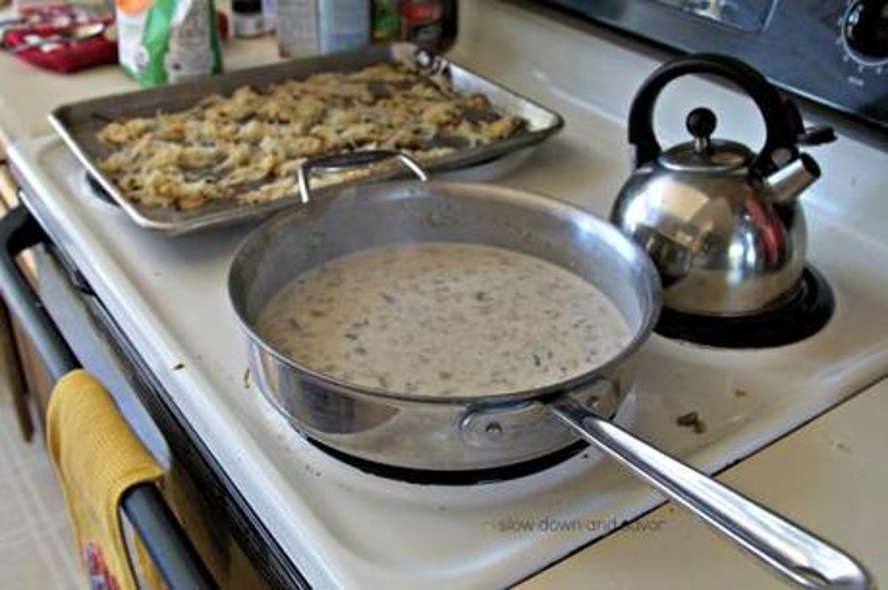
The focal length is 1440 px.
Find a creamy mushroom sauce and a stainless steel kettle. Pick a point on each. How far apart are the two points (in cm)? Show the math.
Creamy mushroom sauce: at (444, 321), depth ≈ 101.1 cm
Stainless steel kettle: at (721, 197), depth ≈ 104.7 cm
Gap across the image ≈ 21.9 cm
Depth gap = 104.7 - 101.1 = 3.6 cm
Straight-line distance = sqrt(gap across the image^2 + depth gap^2) = sqrt(21.9^2 + 3.6^2) = 22.2 cm
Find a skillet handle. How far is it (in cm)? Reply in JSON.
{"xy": [354, 162], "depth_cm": 113.4}
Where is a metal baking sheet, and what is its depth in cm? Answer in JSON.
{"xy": [194, 91], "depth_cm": 139.4}
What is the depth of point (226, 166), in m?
1.26
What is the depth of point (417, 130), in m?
1.33
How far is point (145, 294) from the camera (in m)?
1.09
